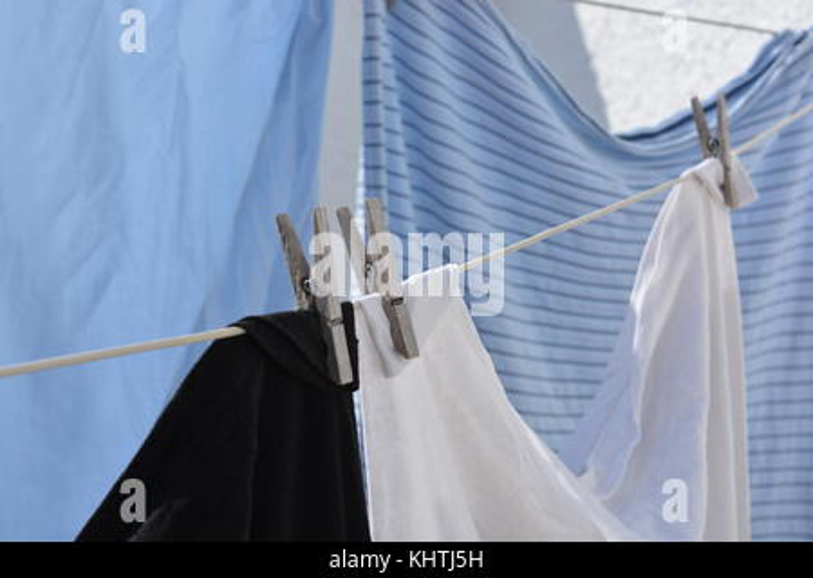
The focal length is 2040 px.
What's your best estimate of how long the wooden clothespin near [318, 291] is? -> Maybe 75 millimeters.
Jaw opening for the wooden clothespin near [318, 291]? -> roughly 13 millimeters
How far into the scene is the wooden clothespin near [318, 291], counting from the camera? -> 855 millimeters, roughly.
